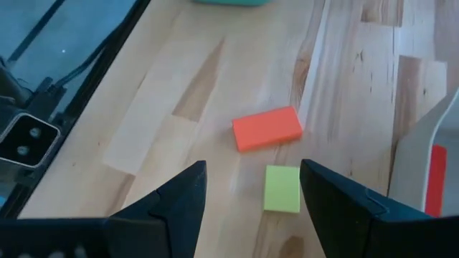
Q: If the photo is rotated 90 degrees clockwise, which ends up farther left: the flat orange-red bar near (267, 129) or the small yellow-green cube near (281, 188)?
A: the small yellow-green cube
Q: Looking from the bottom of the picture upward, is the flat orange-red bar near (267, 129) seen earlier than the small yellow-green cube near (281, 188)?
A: no
